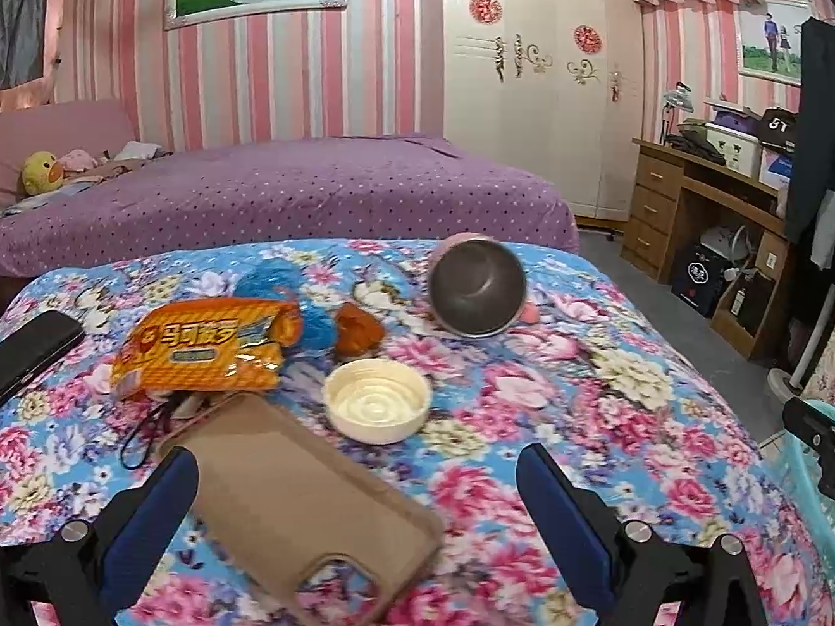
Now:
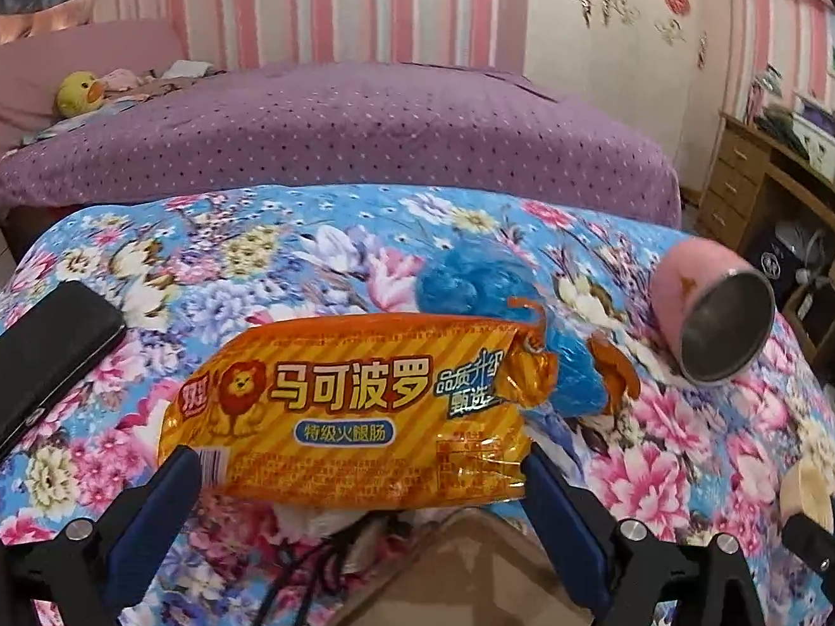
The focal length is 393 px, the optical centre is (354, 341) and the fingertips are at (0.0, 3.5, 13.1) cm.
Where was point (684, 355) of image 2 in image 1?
[441, 315]
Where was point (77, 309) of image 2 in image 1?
[55, 323]
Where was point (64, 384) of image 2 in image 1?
[45, 362]
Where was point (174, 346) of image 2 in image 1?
[111, 339]
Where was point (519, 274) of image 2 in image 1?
[287, 275]
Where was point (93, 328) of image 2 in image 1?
[64, 333]
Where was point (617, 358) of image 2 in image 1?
[360, 316]
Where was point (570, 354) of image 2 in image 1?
[312, 317]
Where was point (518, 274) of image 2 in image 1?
[286, 275]
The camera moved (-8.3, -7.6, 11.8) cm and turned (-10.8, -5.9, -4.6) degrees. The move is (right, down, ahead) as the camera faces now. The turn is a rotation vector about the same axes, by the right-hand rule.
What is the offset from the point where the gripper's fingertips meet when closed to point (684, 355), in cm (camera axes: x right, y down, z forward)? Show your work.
Match in image 1: (441, 315)
Lens distortion: too large to triangulate
Depth by eye ≈ 16.1 cm
Right of the camera ≈ 18.4 cm
Down from the camera ≈ 0.8 cm
From the fingertips = (right, down, depth) - fingertips = (18.4, 0.8, 16.1) - (0.0, 3.5, 13.1) = (18.4, -2.7, 3.0) cm
Between the fingers? no
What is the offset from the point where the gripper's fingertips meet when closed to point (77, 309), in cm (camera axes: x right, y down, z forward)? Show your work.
Match in image 1: (55, 323)
Lens distortion: too large to triangulate
Depth by eye ≈ 19.1 cm
Right of the camera ≈ -16.5 cm
Down from the camera ≈ -1.9 cm
From the fingertips = (right, down, depth) - fingertips = (-16.5, -1.9, 19.1) - (0.0, 3.5, 13.1) = (-16.5, -5.4, 6.0) cm
Between the fingers? no
